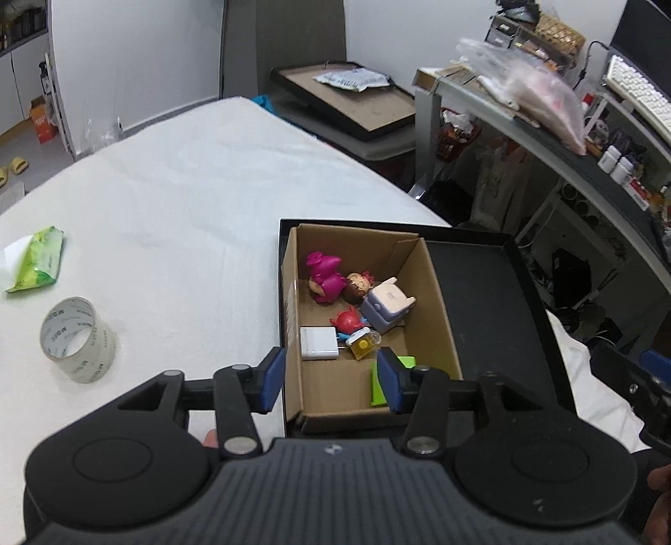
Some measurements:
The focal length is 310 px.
Does the gap between the lens and pixel (290, 305) exceed 70 cm? Nope.
Does the gap between the lens and pixel (299, 276) exceed 90 cm? Nope.
Does the gap between the lens and pixel (214, 195) exceed 60 cm? Nope.
Does the gap between the lens and pixel (318, 113) exceed 100 cm? Nope.
Does the gap between the lens and pixel (159, 148) exceed 20 cm? Yep.
